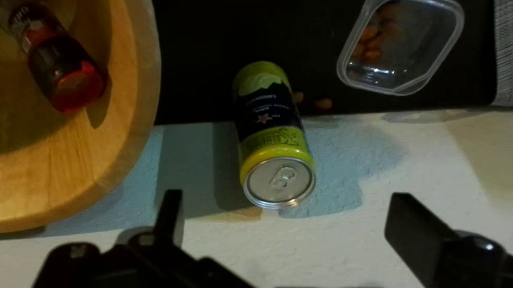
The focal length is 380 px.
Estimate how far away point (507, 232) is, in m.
0.297
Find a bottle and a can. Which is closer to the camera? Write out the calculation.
Bottle: pixel (51, 54), depth ~ 25.1 cm
Can: pixel (269, 116), depth ~ 29.6 cm
Comparison: 25.1 < 29.6
Answer: bottle
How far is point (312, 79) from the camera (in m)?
0.384
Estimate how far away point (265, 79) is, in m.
0.343
